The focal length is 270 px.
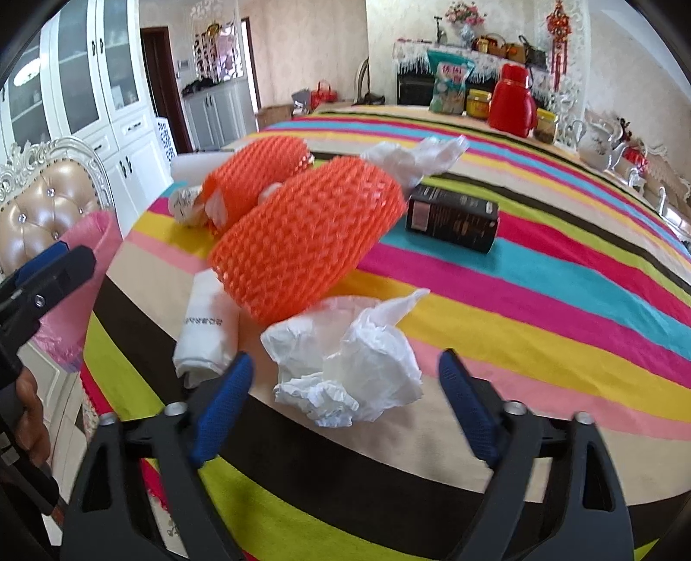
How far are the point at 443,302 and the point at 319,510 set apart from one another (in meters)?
0.163

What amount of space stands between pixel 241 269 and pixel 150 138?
2.101 metres

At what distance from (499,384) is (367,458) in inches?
3.71

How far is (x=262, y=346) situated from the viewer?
6.79 inches

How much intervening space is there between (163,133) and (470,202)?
2.343m

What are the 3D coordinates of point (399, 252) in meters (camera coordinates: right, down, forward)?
(0.046, -0.029, 0.234)

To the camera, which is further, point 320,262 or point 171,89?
point 171,89

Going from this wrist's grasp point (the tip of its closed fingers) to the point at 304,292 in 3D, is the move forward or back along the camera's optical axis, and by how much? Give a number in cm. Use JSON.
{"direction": "forward", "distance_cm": 2.2}

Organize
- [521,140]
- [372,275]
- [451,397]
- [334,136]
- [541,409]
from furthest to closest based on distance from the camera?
1. [521,140]
2. [334,136]
3. [372,275]
4. [541,409]
5. [451,397]

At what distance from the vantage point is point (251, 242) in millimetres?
145

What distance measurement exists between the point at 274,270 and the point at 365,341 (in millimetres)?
64

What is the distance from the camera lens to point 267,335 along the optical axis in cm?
13.4

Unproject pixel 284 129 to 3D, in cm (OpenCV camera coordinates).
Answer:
(-16.4, -40.7, 59.8)

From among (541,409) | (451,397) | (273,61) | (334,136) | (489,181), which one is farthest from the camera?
(273,61)

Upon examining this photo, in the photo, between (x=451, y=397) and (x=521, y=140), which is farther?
(x=521, y=140)

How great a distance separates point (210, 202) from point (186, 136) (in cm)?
349.3

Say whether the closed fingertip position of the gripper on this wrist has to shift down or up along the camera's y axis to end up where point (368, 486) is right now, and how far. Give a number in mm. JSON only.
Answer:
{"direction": "down", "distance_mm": 68}

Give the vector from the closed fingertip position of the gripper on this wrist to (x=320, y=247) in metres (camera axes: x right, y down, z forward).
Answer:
(-0.016, -0.057, 0.015)

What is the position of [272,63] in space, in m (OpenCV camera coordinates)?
(-1.173, -3.463, 2.947)

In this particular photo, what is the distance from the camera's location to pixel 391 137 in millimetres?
496

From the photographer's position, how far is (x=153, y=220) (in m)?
0.324

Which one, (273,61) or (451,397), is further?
(273,61)

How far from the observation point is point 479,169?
1.230 ft

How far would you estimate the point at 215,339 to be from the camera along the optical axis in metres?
0.147

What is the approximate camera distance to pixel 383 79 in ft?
6.759

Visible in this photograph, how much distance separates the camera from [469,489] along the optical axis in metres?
0.100

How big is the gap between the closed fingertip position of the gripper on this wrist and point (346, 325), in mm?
19
